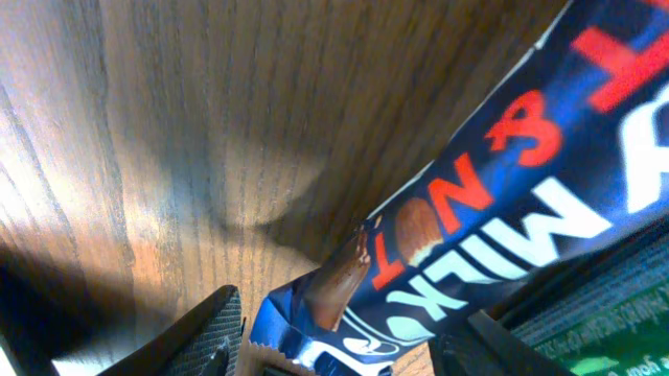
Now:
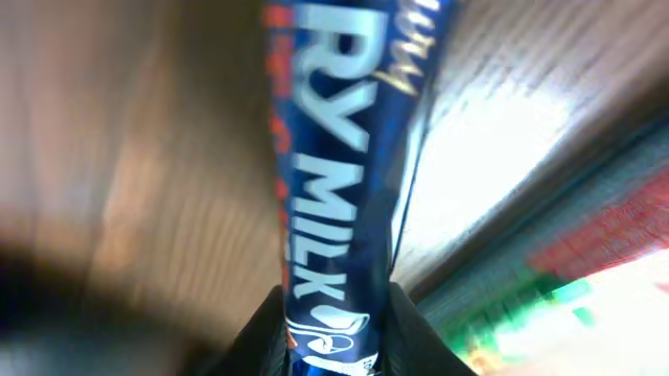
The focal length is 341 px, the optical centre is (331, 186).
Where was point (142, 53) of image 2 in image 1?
[108, 37]
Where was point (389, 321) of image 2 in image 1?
on the gripper
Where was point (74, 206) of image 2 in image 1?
[97, 223]
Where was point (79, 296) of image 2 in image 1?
[129, 310]
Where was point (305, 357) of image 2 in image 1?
moved
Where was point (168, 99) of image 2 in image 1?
[150, 91]
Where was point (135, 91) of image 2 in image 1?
[114, 86]
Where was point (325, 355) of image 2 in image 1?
moved
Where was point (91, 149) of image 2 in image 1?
[93, 161]
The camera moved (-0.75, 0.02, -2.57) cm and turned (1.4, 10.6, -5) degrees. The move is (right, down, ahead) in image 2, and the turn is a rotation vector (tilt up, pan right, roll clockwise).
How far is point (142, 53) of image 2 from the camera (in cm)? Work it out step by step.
In image 1: (108, 37)
Lens distortion: small
With the camera's turn undone = (108, 37) rotated by (-1.4, -10.6, 5) degrees = (25, 1)
Parallax in x = 25 - 142 = -117 px
Pixels from centre = 25 - 331 = -306 px
Depth = (focal length * move right - pixels from centre * move ahead) / parallax = (341 * (-0.75) - (-306) * (-2.57)) / (-117) = (-255.75 - 786.42) / (-117) = -1042.17 / (-117) = 8.9 cm
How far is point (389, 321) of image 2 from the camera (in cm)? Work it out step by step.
In image 1: it moves with the camera, so can't triangulate
Depth by eye ~ 7.4 cm
